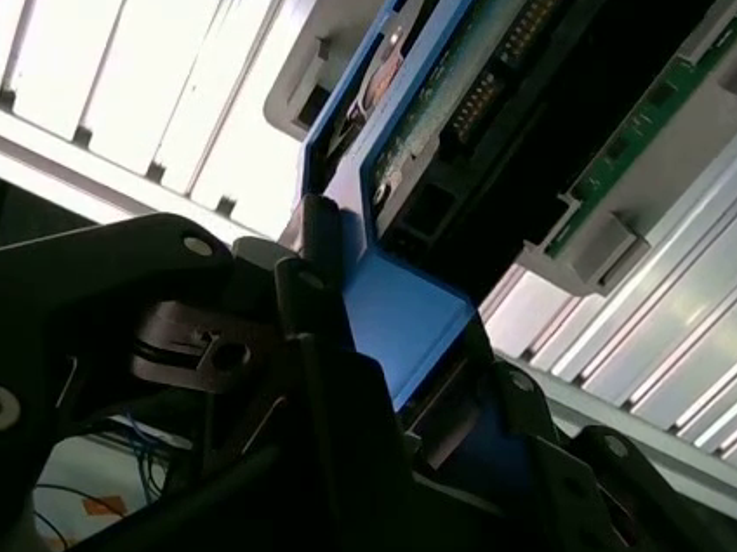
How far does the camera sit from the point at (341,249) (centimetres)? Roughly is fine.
Around 14 cm.

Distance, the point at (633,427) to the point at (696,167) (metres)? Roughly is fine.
About 0.18 m, straight-line.

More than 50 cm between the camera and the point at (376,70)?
no

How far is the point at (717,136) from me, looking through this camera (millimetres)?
The camera is 352 mm from the point at (717,136).

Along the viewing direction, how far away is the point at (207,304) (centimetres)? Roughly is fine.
It's about 11 cm away.

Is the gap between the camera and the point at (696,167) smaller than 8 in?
no

